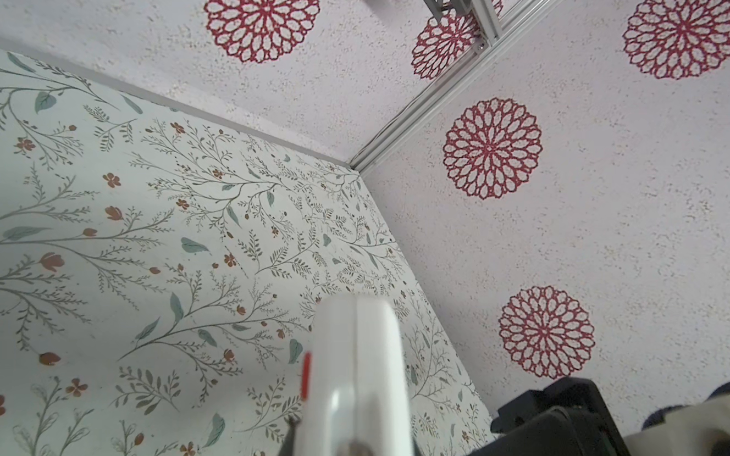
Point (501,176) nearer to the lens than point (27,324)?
No.
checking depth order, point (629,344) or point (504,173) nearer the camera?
Point (629,344).
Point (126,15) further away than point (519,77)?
No.
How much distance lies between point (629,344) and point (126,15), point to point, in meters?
0.921 meters.
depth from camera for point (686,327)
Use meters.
0.651 meters.
